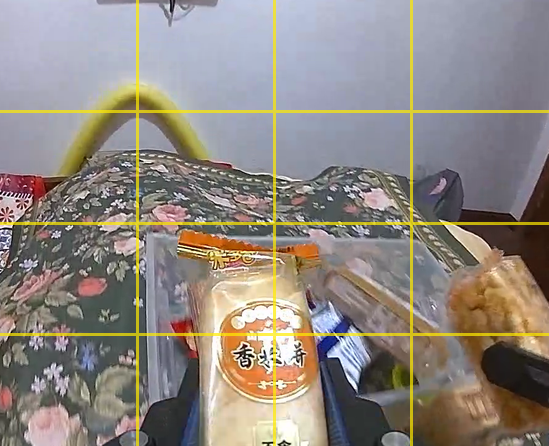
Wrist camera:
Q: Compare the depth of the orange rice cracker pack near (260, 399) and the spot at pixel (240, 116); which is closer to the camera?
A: The orange rice cracker pack near (260, 399).
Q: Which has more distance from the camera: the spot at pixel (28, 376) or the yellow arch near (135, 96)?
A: The yellow arch near (135, 96).
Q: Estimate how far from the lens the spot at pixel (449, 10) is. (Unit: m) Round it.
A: 1.3 metres.
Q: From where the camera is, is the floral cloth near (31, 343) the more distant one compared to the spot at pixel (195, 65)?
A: Nope.
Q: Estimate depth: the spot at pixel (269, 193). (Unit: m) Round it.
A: 0.7 metres.
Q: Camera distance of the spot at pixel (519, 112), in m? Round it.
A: 1.7 metres.
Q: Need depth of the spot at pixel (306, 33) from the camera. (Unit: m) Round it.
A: 1.3 metres.
